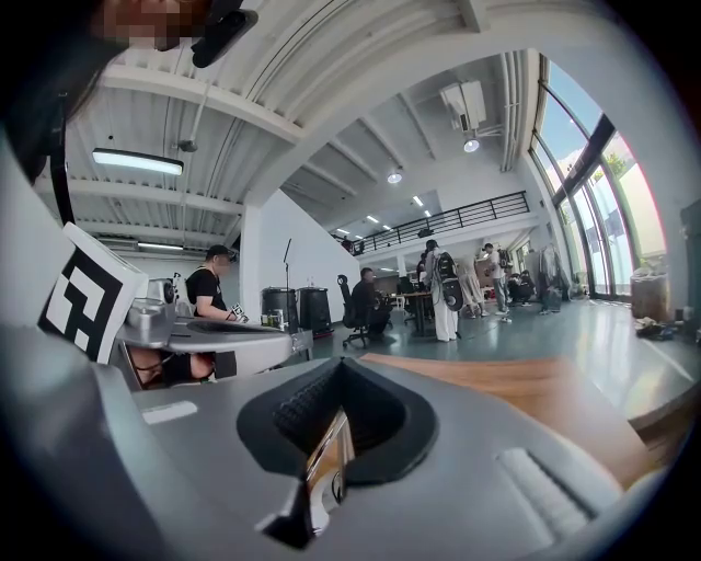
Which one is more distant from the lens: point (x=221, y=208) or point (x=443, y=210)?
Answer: point (x=443, y=210)
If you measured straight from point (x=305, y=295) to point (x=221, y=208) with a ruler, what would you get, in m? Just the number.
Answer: 2.29
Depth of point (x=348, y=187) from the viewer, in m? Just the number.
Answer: 7.19
